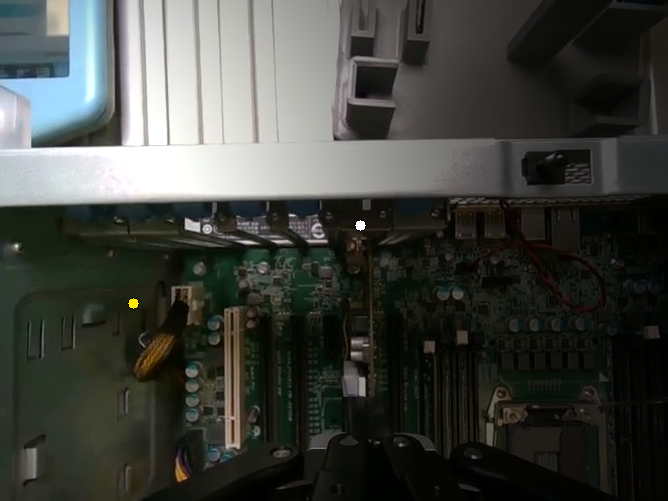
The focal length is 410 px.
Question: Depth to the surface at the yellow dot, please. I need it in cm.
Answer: 21.7

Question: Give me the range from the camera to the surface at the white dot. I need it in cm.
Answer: 15.8

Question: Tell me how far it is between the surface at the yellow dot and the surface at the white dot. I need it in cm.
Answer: 13.6

